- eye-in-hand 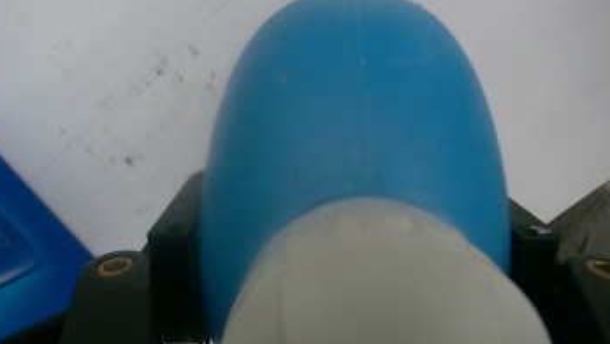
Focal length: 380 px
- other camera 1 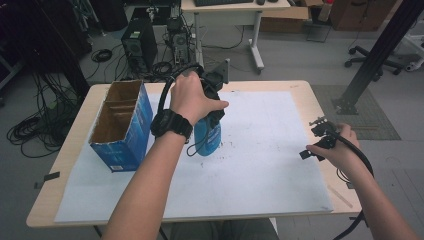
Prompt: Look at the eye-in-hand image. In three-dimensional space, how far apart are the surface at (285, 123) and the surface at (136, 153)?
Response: It's about 10.1 inches.

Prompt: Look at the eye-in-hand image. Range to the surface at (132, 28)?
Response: Looks like 11.2 inches.

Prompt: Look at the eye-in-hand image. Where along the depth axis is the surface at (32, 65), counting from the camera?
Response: About 11.4 inches from the camera.

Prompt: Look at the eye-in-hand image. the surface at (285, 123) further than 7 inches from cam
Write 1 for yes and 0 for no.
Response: 0

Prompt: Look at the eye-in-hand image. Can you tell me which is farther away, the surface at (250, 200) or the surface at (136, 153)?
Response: The farther one is the surface at (136, 153).

